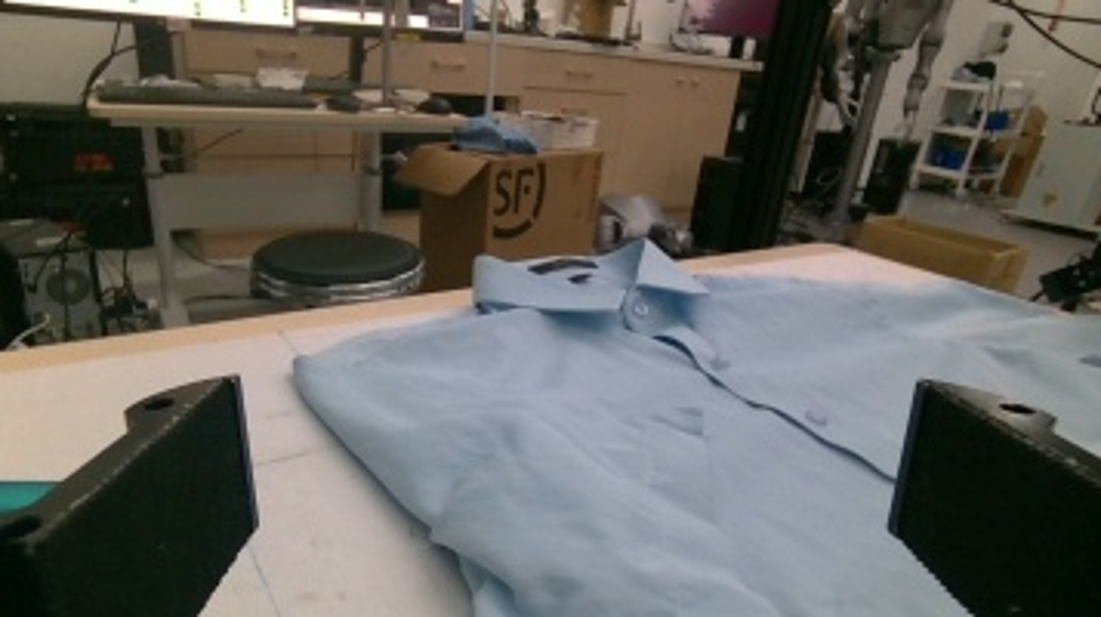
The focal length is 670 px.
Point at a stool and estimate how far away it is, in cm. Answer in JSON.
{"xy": [334, 269], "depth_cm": 119.0}
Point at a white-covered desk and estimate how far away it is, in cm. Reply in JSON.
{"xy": [50, 418], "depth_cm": 29.6}
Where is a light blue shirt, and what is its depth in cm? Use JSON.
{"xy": [717, 418], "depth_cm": 33.8}
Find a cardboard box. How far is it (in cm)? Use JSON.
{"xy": [510, 202], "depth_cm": 188.2}
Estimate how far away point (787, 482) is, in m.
0.293
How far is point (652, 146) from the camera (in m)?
3.322
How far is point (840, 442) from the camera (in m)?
0.322
